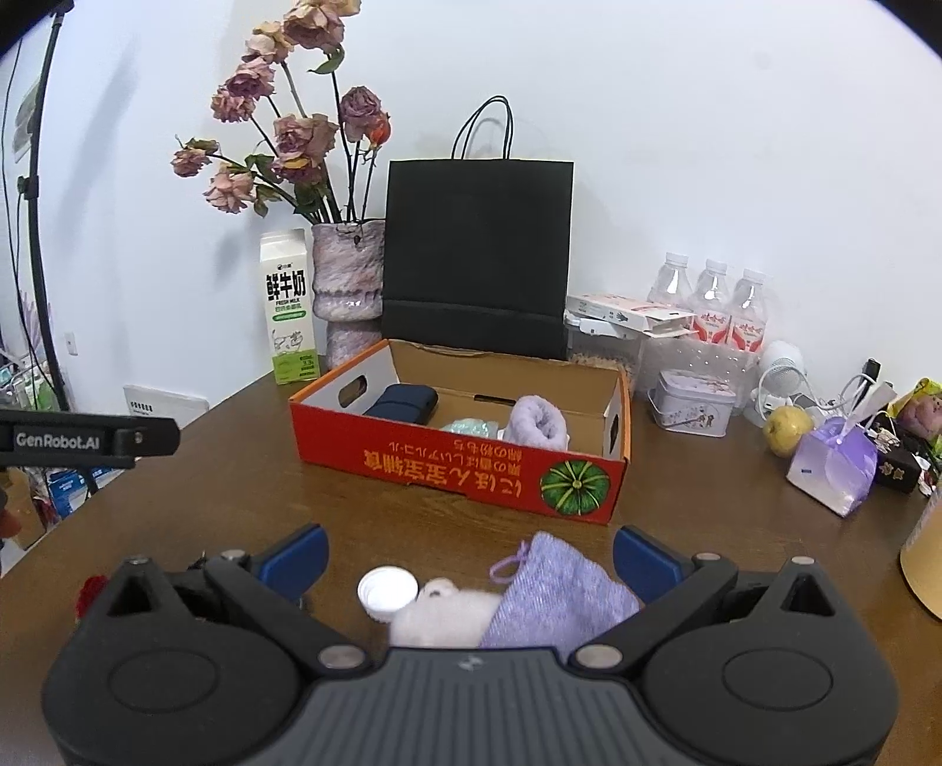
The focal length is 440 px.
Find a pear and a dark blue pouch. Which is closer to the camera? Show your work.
Pear: pixel (788, 431), depth ≈ 44.6 cm
Dark blue pouch: pixel (407, 404), depth ≈ 50.0 cm
Comparison: 44.6 < 50.0
Answer: pear
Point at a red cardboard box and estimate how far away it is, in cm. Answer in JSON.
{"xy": [460, 466], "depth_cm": 38.0}
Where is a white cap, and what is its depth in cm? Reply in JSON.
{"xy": [386, 593], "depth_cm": 27.7}
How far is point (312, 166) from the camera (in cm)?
45.0
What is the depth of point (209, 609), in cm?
7.2
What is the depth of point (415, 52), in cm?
49.8
